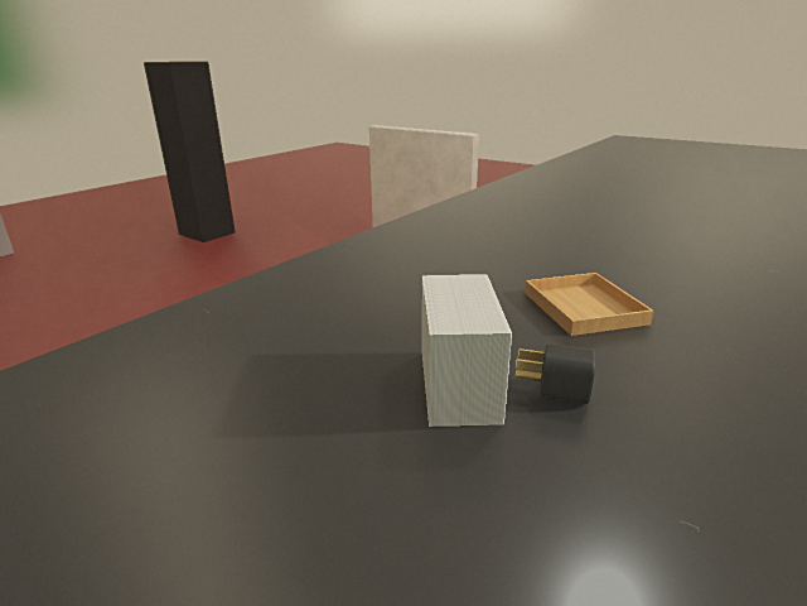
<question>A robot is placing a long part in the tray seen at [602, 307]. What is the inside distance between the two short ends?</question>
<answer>3.0 in.</answer>
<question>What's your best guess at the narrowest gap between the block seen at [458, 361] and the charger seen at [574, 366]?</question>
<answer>0.5 in.</answer>
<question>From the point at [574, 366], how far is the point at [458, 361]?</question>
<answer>2.9 in.</answer>
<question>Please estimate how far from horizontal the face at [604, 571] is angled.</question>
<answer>0°.</answer>
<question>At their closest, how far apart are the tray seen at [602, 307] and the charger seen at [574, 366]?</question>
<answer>2.5 in.</answer>
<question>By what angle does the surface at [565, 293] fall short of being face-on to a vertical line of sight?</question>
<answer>2°.</answer>
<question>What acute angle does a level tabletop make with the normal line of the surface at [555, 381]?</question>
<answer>0°.</answer>
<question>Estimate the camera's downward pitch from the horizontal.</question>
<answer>26°.</answer>
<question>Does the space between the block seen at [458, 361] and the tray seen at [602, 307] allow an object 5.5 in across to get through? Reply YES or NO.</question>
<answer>NO.</answer>
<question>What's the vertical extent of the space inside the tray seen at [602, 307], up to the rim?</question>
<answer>0.4 in.</answer>
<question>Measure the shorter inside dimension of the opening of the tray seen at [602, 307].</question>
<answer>2.5 in.</answer>
